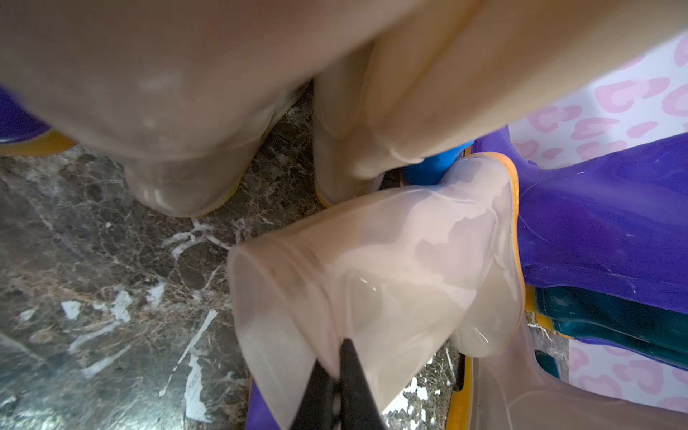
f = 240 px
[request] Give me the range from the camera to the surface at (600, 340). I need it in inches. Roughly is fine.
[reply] I'd say 18 in.
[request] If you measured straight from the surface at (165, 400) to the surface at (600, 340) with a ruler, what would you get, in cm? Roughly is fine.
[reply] Around 70 cm.
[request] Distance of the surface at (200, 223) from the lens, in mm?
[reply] The camera is 182 mm from the surface at (200, 223).
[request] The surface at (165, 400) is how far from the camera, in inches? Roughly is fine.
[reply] Somewhere near 6 in.
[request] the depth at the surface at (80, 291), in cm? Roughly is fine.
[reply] Roughly 14 cm.
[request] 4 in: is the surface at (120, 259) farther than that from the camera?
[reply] yes
